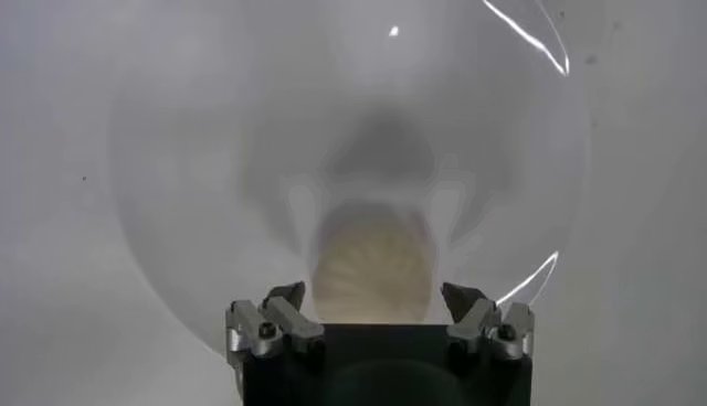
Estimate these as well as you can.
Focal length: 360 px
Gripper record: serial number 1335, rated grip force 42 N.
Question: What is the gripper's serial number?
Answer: 1335

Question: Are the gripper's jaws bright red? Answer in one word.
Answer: No

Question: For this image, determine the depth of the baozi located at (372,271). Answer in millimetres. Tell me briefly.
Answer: Around 263 mm.

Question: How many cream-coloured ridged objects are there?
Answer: Just one

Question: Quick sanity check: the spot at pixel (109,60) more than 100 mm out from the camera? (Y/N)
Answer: Y

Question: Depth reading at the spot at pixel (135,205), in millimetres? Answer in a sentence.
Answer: I'd estimate 246 mm.

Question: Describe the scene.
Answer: A black gripper with two open metal-tipped jaws reaches in from the bottom edge. Between the jaws is a pale cream, rounded object with ridges fanning across its top. It appears to sit within a large, smooth, round and glossy shape on a light grey surface.

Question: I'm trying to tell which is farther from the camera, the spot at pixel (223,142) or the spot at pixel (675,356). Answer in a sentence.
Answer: The farther one is the spot at pixel (675,356).

